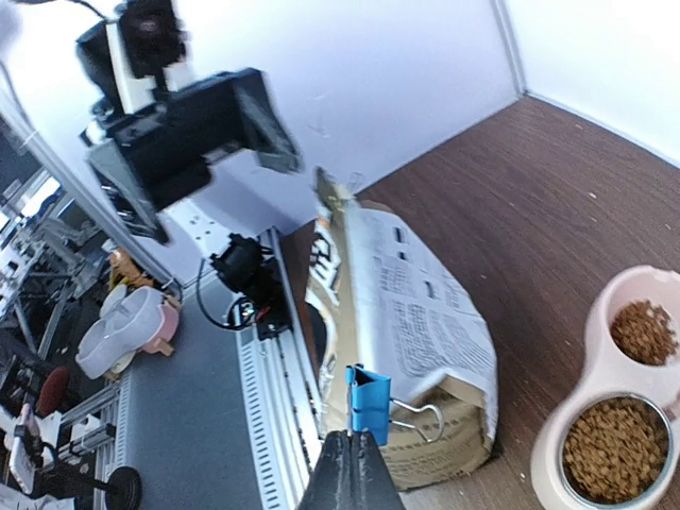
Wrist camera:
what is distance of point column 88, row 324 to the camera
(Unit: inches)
Approx. 114.2 in.
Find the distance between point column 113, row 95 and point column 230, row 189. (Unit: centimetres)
Approx. 52.0 cm.
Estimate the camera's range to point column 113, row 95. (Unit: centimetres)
Approx. 23.2 cm.
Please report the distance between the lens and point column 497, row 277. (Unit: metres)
Approx. 0.483 m.
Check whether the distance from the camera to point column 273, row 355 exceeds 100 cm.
No.
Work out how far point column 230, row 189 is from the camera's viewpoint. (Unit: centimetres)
Approx. 74.9 cm.
